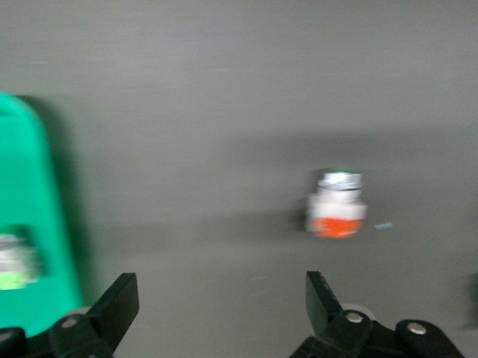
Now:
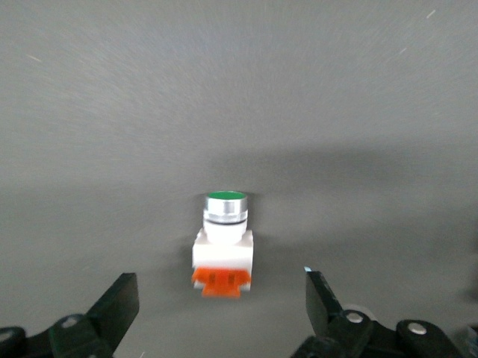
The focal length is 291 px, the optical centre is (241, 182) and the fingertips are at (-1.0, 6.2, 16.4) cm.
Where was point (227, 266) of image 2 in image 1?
[342, 218]
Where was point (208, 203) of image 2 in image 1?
[324, 176]
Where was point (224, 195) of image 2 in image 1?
[342, 170]
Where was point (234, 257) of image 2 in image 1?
[348, 211]
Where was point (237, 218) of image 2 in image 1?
[353, 186]
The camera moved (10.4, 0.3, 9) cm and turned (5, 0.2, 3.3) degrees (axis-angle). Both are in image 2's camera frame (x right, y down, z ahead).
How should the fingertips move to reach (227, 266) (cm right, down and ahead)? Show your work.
Same point in image 1: (342, 218)
Lens distortion: small
Corrected for the turn = (342, 218) rotated by (-5, -0.2, -3.3) degrees = (345, 238)
Disparity in x = 345 - 227 = 118 px
Pixels from centre = 345 - 241 = 104 px
Depth = (focal length * move right - pixels from centre * move ahead) / disparity = (291 * 10.4 - 104 * 9) / 118 = (3026.4 - 936) / 118 = 2090.4 / 118 = 17.7 cm
Right of the camera = (x - centre x) * depth / focal length = (227 - 241) * 17.7 / 291 = -0.9 cm
Down from the camera = (y - centre y) * depth / focal length = (266 - 182) * 17.7 / 291 = 5.1 cm
From the fingertips = (right, down, depth) - fingertips = (-0.9, 5.1, 17.7) - (-1.0, 6.2, 16.4) = (0.1, -1.1, 1.3) cm
Would closing now pinch that exact spot? maybe
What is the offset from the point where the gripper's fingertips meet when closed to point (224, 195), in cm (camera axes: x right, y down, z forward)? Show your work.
Same point in image 1: (342, 170)
Lens distortion: small
Corrected for the turn = (342, 170) rotated by (-5, -0.2, -3.3) degrees = (341, 190)
Disparity in x = 341 - 224 = 117 px
Pixels from centre = 341 - 241 = 100 px
Depth = (focal length * move right - pixels from centre * move ahead) / disparity = (291 * 10.4 - 100 * 9) / 117 = (3026.4 - 900) / 117 = 2126.4 / 117 = 18.2 cm
Right of the camera = (x - centre x) * depth / focal length = (224 - 241) * 18.2 / 291 = -1.1 cm
Down from the camera = (y - centre y) * depth / focal length = (195 - 182) * 18.2 / 291 = 0.8 cm
From the fingertips = (right, down, depth) - fingertips = (-1.1, 0.8, 18.2) - (-1.0, 6.2, 16.4) = (-0.1, -5.4, 1.8) cm
Would closing now pinch that exact spot? no
